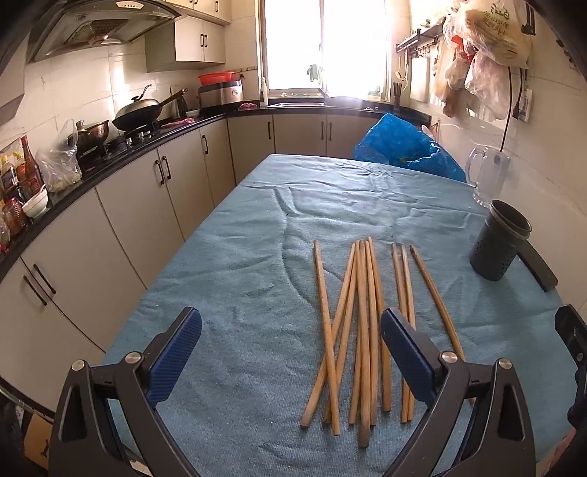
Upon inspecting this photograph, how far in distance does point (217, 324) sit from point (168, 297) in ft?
0.253

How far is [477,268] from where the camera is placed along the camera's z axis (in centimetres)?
25.3

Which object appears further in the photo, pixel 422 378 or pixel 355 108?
pixel 355 108

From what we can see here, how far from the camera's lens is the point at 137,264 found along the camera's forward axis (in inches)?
33.41

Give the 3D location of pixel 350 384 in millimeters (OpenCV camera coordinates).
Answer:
(51, 120, 163)

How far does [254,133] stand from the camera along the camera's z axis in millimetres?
1462

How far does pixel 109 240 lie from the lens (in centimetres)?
67.3

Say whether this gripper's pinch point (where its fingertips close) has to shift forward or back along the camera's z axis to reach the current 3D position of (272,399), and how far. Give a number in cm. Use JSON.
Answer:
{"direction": "forward", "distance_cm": 2.4}

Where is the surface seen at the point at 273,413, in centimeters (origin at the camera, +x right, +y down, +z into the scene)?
(-1.4, 13.4, 14.4)

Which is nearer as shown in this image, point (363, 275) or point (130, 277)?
point (363, 275)

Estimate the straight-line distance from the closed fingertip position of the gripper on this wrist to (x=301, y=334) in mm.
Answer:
90

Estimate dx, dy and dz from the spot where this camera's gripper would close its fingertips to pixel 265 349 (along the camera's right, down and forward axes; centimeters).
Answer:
(-2.4, 6.1, 6.2)

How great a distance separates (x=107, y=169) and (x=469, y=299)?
3.535 ft

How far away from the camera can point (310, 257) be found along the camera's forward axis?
290 millimetres

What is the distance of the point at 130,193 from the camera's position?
2.465 ft

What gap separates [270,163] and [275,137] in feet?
3.414

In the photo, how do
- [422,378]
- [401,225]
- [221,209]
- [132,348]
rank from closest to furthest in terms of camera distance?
[422,378] → [132,348] → [401,225] → [221,209]

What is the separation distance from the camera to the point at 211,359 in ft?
0.591

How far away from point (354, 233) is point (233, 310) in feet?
0.675

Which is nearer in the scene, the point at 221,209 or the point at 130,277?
the point at 221,209

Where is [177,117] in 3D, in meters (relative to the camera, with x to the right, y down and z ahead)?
(-0.903, -1.011, 1.408)

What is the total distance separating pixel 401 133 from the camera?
71.7cm

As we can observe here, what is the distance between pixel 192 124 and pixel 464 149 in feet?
4.735

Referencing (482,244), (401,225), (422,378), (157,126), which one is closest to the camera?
(422,378)

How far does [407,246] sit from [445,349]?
0.167 meters

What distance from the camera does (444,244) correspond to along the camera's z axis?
0.306 meters

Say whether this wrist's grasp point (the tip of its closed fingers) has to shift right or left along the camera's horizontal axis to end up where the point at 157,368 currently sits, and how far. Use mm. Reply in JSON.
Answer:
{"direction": "left", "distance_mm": 48}
